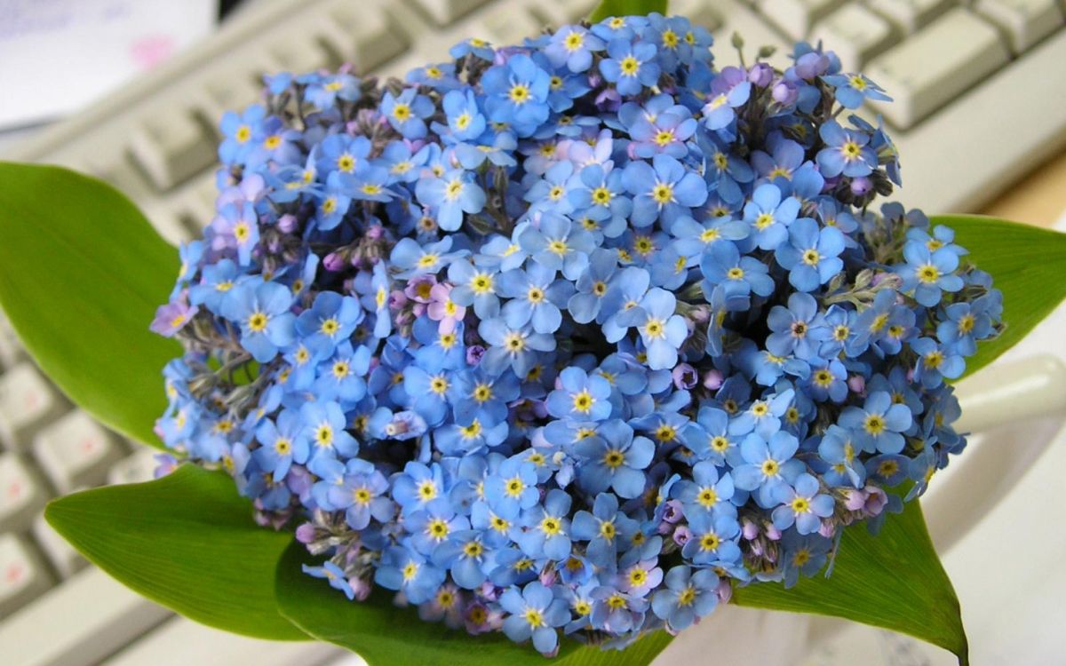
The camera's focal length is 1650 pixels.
<question>distance from camera to the blue flower at (660, 329)?</question>
<answer>7.9 in</answer>
<question>How far into the scene is the green leaf at (183, 548), counting from the camera?</question>
<answer>9.2 in</answer>
<question>ok so the keyboard key at (936, 65) and the cluster of blue blossoms at (568, 327), which one is further away from the camera in this shot</question>
<answer>The keyboard key</answer>
<question>What is the depth value of the point at (597, 45)?</question>
<answer>8.9 in</answer>
<question>Estimate, in the real 3D scene, the distance from the blue flower at (660, 329) to the cluster of blue blossoms at (568, 327).</question>
<answer>0.7 in</answer>
